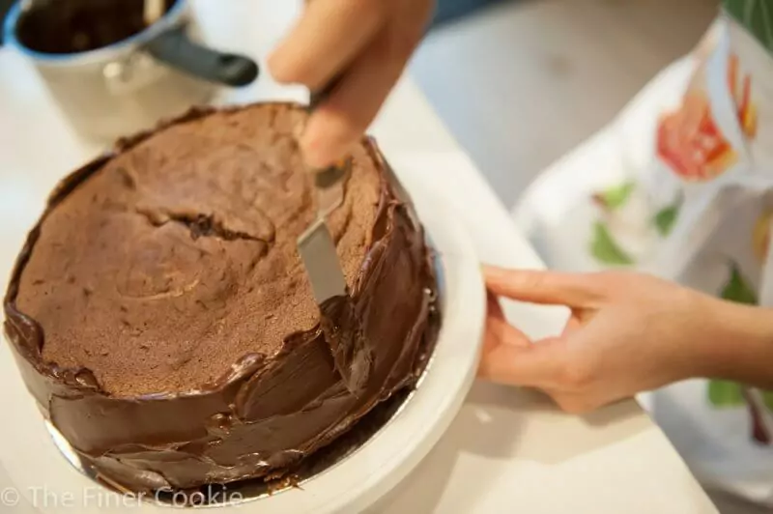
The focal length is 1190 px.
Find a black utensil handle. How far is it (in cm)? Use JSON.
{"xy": [202, 59], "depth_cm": 94.7}
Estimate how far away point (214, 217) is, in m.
0.785
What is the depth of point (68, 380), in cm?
70.7
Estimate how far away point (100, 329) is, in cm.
74.4
